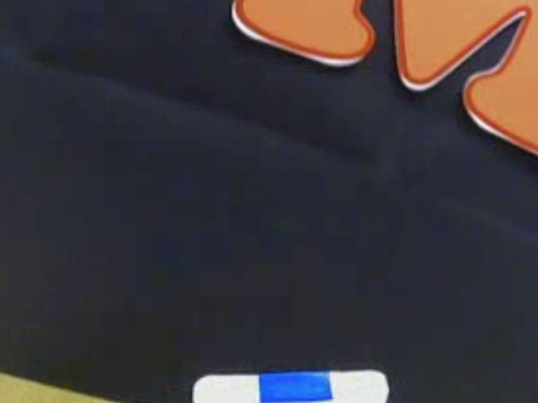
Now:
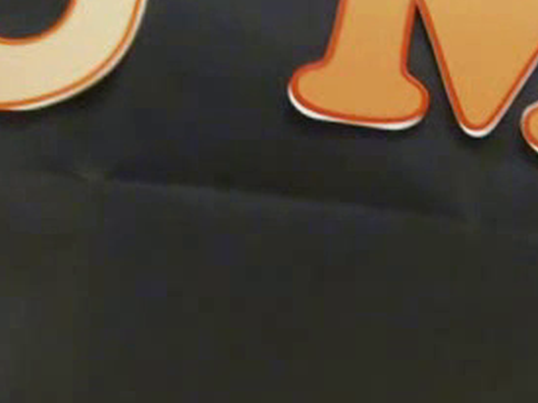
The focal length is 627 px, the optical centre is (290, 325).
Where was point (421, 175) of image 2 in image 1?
[347, 117]
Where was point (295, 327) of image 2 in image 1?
[180, 246]
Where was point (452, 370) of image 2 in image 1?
[330, 320]
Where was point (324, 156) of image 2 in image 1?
[254, 78]
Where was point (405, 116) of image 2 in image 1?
[345, 55]
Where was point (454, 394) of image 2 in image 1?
[327, 344]
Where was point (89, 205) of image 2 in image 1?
[3, 88]
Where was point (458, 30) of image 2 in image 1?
out of view
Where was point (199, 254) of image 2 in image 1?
[100, 155]
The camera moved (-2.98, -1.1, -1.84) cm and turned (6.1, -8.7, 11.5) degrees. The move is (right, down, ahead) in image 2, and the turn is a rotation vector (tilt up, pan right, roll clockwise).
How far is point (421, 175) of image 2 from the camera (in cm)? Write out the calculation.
In image 1: (347, 117)
Lens distortion: too large to triangulate
Depth by eye ≈ 59.8 cm
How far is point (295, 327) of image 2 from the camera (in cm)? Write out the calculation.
In image 1: (180, 246)
Lens distortion: too large to triangulate
Depth by eye ≈ 63.2 cm
